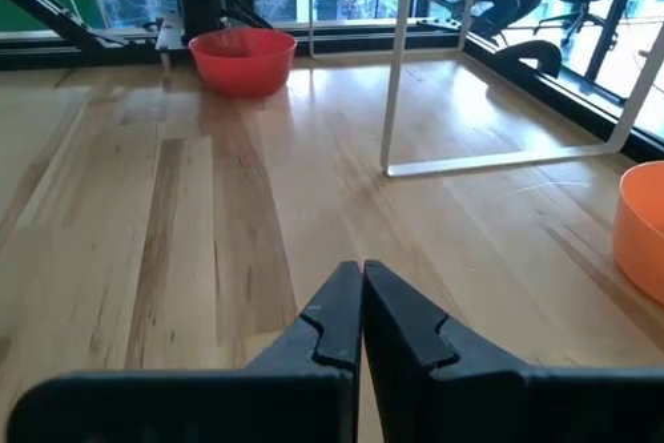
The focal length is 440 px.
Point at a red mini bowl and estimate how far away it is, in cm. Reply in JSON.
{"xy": [254, 63], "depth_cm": 44.9}
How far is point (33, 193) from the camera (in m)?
0.327
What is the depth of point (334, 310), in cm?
7.8
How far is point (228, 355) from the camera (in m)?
0.218
